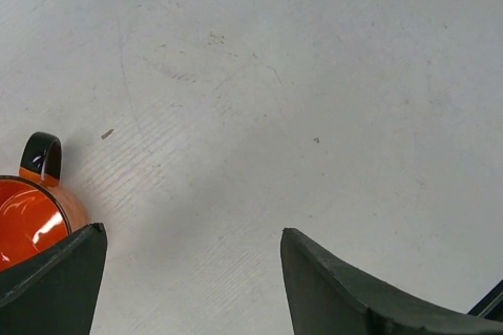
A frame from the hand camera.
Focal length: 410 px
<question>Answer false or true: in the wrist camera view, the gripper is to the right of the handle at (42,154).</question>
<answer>True.</answer>
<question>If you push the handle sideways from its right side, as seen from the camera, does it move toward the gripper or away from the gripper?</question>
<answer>Away from the gripper.</answer>
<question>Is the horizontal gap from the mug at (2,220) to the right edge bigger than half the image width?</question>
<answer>Yes.</answer>
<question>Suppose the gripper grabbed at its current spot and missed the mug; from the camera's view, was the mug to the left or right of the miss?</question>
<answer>Left.</answer>
